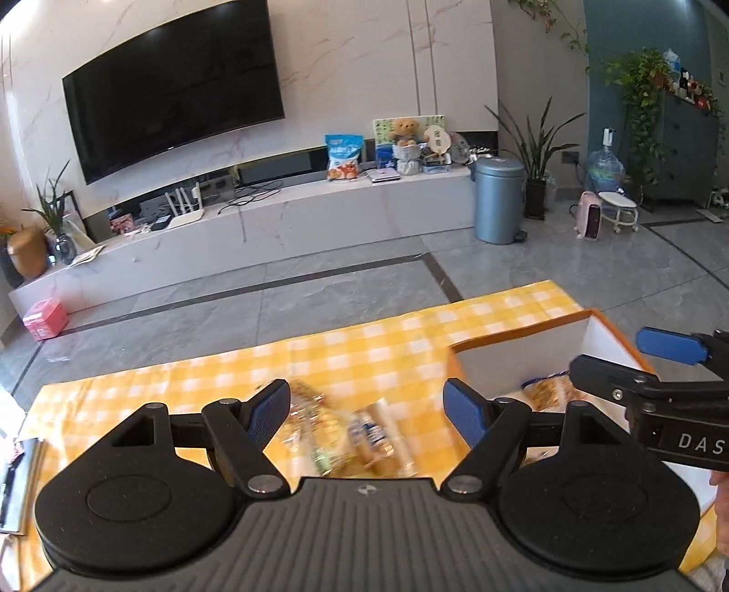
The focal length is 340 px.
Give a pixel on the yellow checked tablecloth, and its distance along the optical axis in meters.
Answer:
(319, 360), 0.516 meters

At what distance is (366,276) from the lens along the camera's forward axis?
4.794 feet

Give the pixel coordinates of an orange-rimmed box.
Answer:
(520, 330)

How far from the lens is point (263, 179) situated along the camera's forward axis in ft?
5.49

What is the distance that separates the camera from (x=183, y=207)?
5.201 ft

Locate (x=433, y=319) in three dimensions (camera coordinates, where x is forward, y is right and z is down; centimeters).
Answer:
(56.0, 11.2, 2.5)

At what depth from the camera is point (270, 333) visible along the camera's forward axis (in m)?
1.23

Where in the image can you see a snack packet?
(545, 392)

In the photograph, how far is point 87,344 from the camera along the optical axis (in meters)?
1.30

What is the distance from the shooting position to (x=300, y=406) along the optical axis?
1.333 ft

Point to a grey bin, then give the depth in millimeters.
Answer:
(499, 201), 1451 millimeters

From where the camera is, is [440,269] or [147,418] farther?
[440,269]

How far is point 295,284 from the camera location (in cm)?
148.1

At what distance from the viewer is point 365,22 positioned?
1260mm

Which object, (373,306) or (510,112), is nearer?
(373,306)

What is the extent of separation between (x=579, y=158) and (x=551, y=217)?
0.61 meters

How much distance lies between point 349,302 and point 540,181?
1.31m

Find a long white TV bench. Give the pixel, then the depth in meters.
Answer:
(274, 223), 1.558 meters

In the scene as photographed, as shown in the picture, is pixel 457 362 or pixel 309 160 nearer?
pixel 457 362

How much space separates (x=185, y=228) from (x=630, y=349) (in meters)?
1.73

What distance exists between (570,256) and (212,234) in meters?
1.74

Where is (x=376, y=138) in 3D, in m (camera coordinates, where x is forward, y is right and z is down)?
(1.619, 0.051, -0.868)
